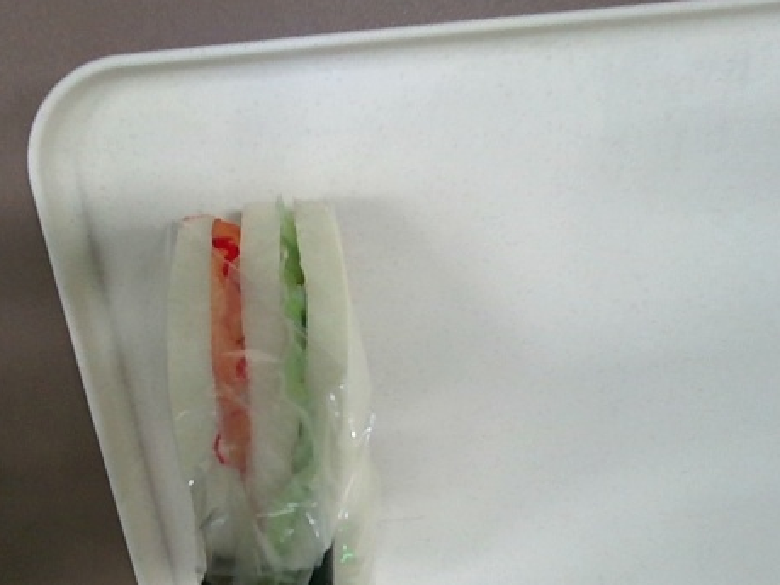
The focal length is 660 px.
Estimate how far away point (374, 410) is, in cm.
24.8
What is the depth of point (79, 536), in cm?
26.1
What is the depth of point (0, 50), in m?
0.20
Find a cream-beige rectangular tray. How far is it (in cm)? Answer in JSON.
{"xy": [614, 218], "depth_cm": 23.0}
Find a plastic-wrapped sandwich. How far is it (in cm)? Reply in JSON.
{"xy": [267, 368], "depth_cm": 16.2}
